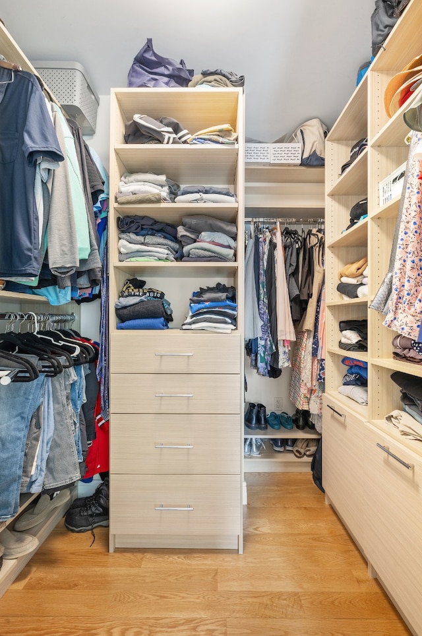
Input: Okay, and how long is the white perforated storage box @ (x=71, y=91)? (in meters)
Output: ~0.39 meters
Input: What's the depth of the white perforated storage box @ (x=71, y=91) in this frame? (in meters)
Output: ~2.01 meters
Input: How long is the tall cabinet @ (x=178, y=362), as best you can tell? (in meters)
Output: ~1.98 meters
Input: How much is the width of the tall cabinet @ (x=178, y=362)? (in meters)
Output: ~0.55 meters
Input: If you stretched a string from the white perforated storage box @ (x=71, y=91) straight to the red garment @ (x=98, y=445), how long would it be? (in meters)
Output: ~1.69 meters
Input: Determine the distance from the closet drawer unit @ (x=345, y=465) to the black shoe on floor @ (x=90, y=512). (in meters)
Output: ~1.19 meters
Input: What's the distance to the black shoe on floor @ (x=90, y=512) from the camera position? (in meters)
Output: ~1.96 meters
